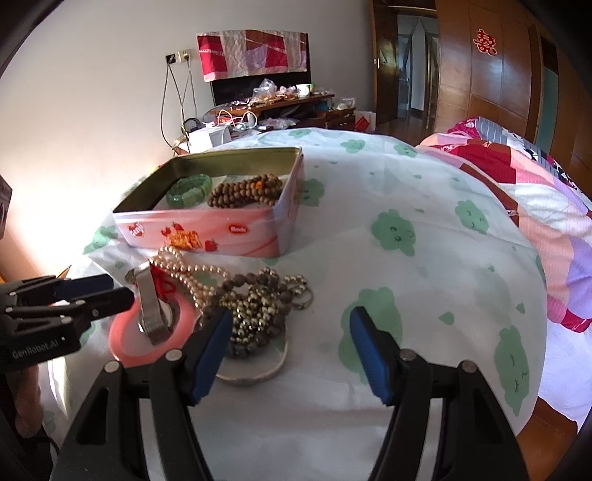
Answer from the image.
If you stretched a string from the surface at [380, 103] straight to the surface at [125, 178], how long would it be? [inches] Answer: 121.7 inches
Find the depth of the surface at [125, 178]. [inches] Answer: 43.5 inches
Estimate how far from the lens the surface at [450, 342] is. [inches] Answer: 4.5 inches
